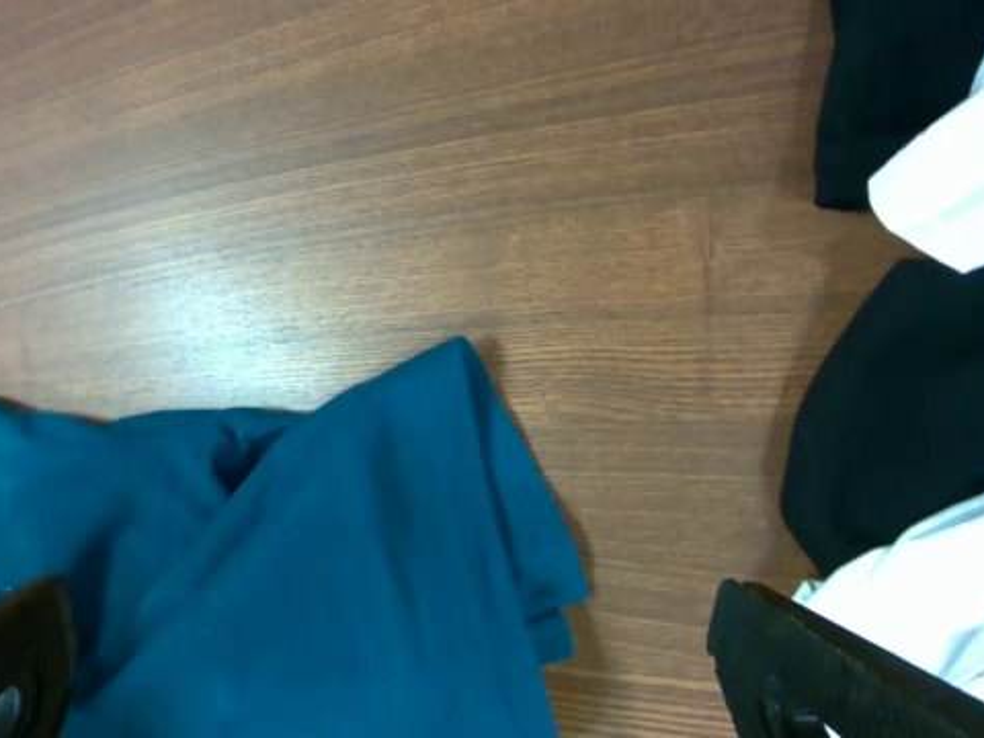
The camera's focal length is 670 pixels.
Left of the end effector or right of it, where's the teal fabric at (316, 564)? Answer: left
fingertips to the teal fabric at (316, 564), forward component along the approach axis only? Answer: 19.1 centimeters
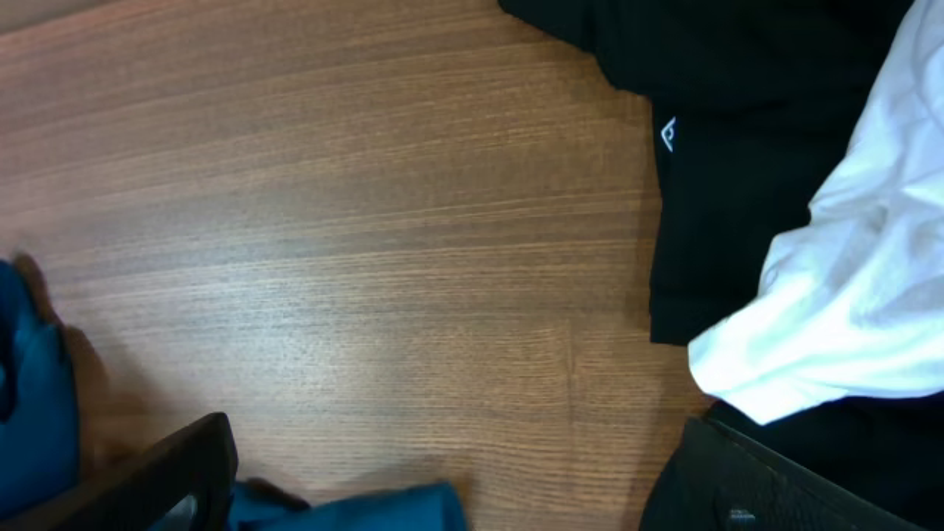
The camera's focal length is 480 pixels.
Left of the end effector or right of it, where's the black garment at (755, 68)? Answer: right
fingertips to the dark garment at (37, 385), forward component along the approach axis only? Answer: 18.7 centimeters
